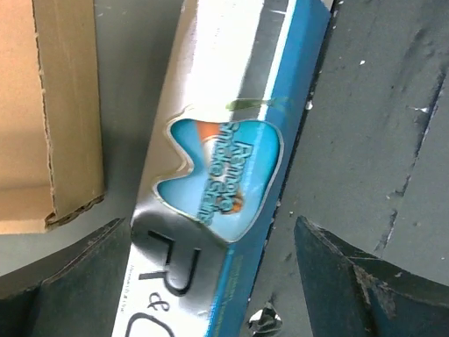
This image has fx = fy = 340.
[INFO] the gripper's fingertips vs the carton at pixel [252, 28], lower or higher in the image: Lower.
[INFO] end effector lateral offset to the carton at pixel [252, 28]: 1.4 cm right.
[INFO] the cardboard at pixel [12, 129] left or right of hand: Left.
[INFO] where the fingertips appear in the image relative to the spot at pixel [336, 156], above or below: Below.
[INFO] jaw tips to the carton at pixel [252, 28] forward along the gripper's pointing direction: 4.0 cm.
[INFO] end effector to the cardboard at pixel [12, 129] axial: 5.2 cm.
